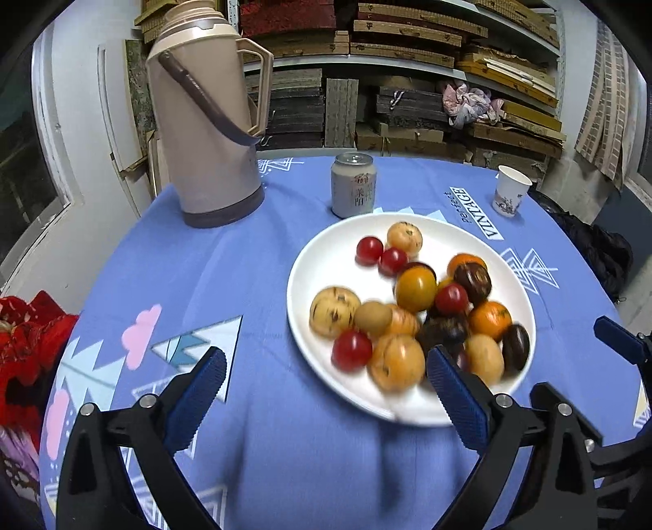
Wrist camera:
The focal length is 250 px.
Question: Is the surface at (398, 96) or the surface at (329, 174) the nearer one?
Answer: surface at (329, 174)

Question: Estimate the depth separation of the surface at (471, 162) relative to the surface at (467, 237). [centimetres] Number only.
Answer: 83.2

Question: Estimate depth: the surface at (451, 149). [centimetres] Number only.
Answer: 112.3

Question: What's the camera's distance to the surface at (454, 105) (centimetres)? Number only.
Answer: 92.1

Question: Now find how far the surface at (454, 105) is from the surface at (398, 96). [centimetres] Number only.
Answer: 29.1

